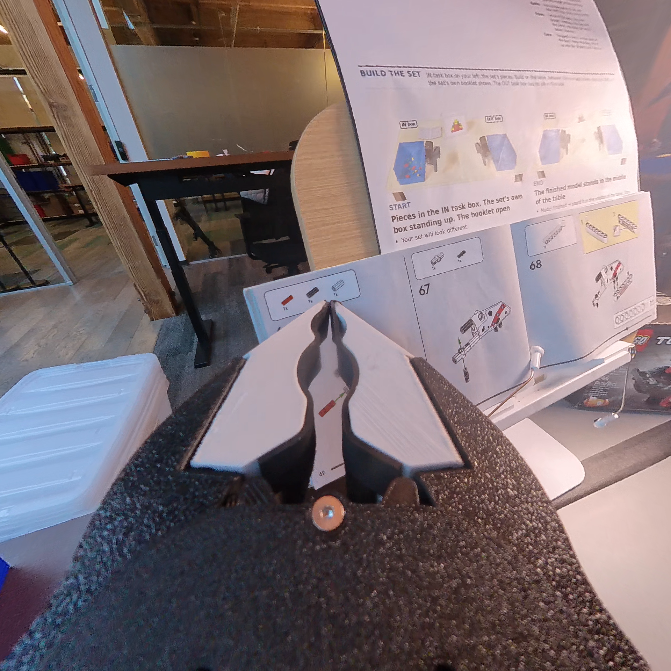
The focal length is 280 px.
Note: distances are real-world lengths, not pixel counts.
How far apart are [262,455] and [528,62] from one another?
12.57 inches

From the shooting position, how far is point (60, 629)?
0.042m

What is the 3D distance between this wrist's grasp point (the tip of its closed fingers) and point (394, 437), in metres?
0.092

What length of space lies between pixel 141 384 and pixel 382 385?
1036mm

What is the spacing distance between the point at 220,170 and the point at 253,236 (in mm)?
876

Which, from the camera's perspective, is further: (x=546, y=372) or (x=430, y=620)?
(x=546, y=372)

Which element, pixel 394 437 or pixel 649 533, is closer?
pixel 394 437

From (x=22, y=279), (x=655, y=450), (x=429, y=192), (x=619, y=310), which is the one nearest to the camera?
(x=429, y=192)

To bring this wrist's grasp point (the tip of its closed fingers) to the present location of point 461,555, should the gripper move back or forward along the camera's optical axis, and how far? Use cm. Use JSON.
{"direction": "back", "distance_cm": 10.6}

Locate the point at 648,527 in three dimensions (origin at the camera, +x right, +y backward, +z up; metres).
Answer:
(0.313, -0.281, -0.192)

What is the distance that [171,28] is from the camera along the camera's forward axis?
254.6 cm

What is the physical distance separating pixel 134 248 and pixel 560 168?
2289 mm

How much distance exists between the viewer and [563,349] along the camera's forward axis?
232 millimetres

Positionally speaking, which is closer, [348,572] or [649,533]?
[348,572]

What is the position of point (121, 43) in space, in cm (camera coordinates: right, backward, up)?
(-184.5, -243.0, 252.4)

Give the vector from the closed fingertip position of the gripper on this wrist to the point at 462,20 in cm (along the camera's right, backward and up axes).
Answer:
(8.6, -3.9, 20.0)

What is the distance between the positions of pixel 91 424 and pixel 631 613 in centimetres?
106.0

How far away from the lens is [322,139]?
16.3 centimetres

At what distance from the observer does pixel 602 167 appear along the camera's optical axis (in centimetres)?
24.3

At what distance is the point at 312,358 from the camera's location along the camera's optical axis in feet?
0.330

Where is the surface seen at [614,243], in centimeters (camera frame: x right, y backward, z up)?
(24.9, -25.2, 8.2)

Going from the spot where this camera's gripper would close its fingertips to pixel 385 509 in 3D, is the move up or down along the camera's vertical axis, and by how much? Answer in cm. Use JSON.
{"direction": "down", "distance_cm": 4.7}

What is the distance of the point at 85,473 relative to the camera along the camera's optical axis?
0.647 meters

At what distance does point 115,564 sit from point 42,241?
4020mm

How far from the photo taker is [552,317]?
8.90 inches

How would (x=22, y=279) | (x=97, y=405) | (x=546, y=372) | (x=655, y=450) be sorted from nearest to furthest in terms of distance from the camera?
(x=546, y=372) → (x=655, y=450) → (x=97, y=405) → (x=22, y=279)

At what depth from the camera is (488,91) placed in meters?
0.199
